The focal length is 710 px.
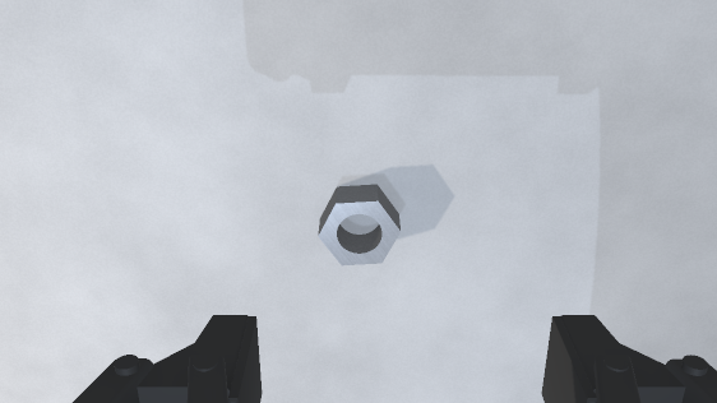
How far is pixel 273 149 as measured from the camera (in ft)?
0.830

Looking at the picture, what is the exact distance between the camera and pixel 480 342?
29.3cm

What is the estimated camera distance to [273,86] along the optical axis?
0.242m

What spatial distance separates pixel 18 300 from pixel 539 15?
0.224m

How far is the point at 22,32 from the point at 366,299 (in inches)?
6.13

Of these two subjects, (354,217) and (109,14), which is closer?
(109,14)

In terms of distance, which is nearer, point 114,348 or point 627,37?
point 627,37

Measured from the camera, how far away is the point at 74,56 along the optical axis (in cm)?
23.8

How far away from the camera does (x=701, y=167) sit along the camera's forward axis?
256mm

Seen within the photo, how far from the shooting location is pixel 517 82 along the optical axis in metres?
0.241

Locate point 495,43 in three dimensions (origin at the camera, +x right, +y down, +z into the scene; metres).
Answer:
(0.045, -0.052, 0.235)

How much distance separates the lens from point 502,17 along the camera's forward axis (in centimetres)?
23.1

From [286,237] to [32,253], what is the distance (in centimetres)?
9.8

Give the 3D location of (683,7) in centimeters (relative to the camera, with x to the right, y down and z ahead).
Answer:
(10.5, -6.3, 22.9)

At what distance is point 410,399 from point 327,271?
75mm

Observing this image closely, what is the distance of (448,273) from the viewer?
27.7 cm

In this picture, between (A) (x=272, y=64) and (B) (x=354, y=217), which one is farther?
(B) (x=354, y=217)
